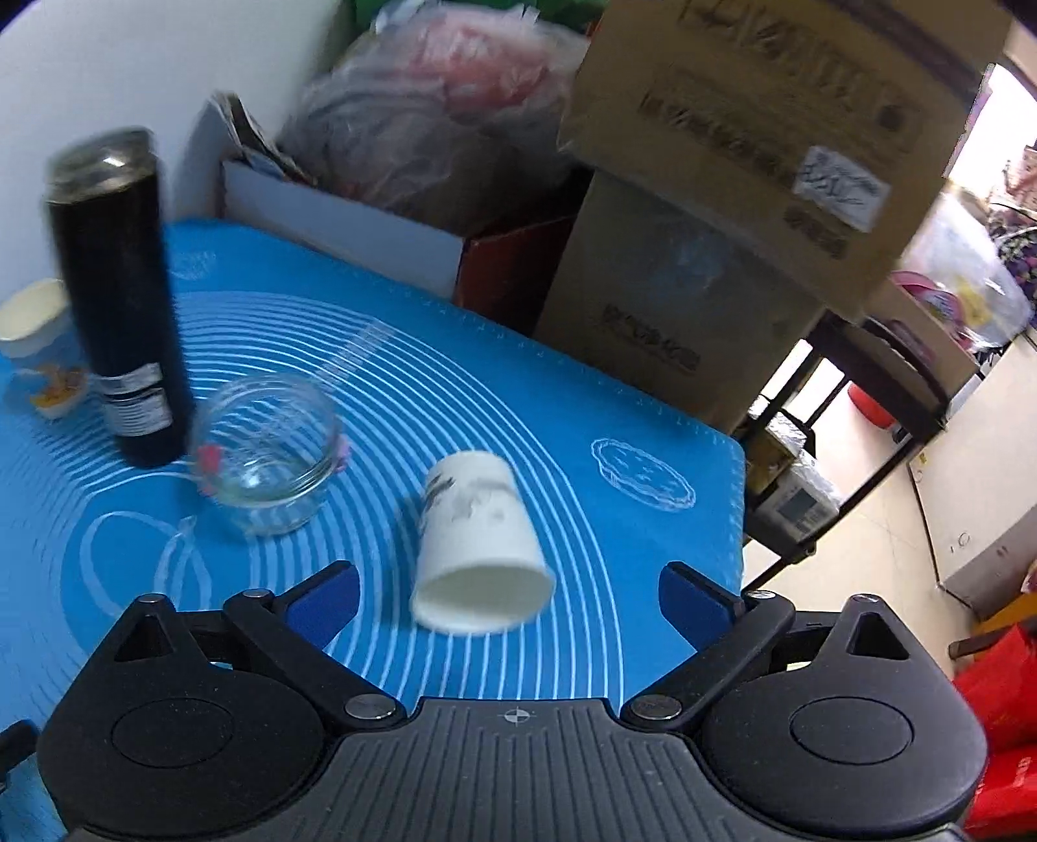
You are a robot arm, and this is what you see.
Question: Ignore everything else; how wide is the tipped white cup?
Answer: About 6.0 centimeters

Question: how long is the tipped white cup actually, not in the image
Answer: About 9.7 centimeters

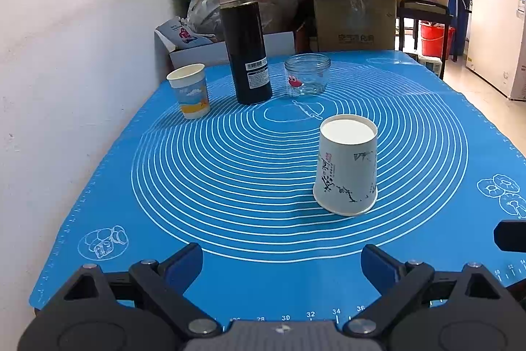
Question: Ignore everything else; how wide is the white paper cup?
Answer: About 5.5 centimeters

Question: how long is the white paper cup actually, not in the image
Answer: About 9.8 centimeters

